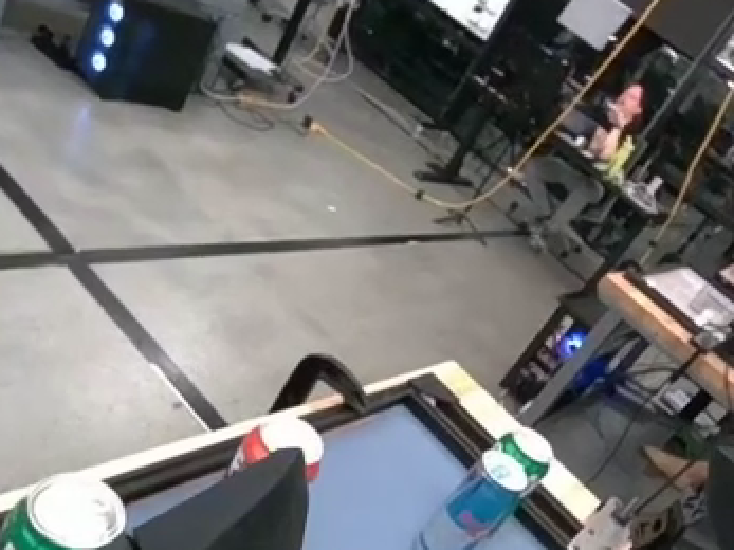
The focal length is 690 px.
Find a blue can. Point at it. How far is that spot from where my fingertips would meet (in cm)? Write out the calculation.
Where the fingertips would meet: at (508, 478), depth: about 11.0 cm
Blue can: at (491, 489), depth: about 65.8 cm
Forward = object depth - fingertip depth = 65.8 - 11.0 = 54.8 cm
Right of the fingertips: about 3.5 cm
Down from the fingertips: about 10.7 cm
Distance = sqrt(forward^2 + right^2 + down^2) = sqrt(54.8^2 + 3.5^2 + 10.7^2) = 55.9 cm
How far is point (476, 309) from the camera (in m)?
3.269
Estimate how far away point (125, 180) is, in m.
2.451
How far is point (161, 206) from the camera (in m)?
2.460
